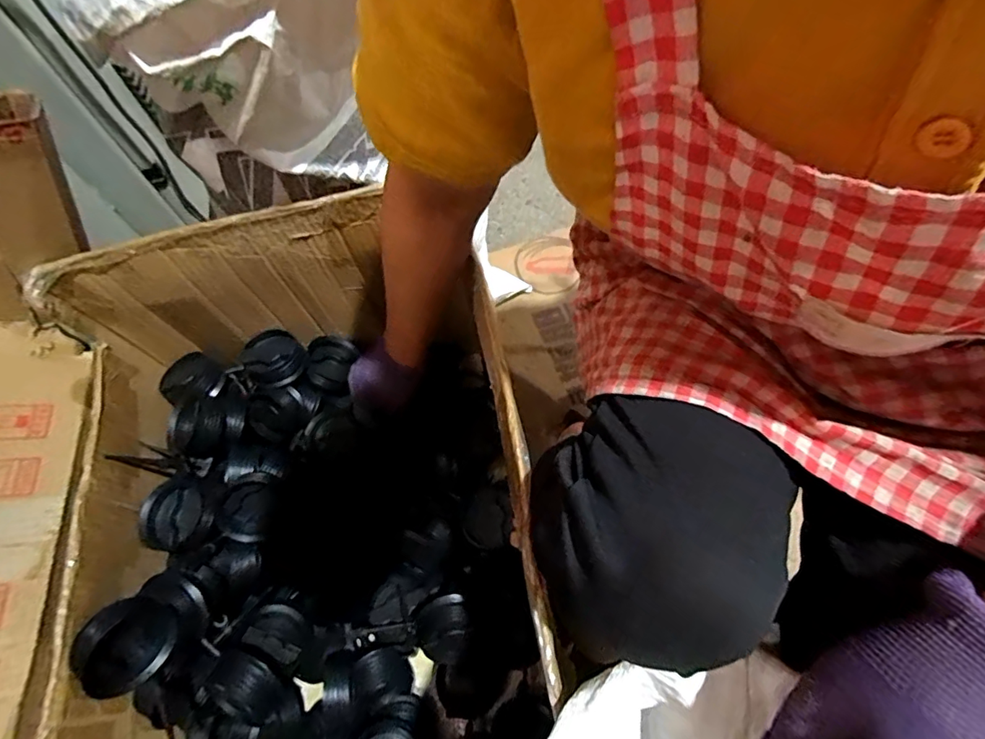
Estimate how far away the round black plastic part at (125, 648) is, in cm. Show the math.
Opposite edges: (80, 686), (175, 611)
Physical size ≈ 10.7 cm
Apparent size = √((175 - 80)² + (686 - 611)²) = 121 px
Focal length ≈ 490 px
Distance from the camera = focal length × physical size / apparent size = 490 × 10.7 / 121 = 43.3 cm
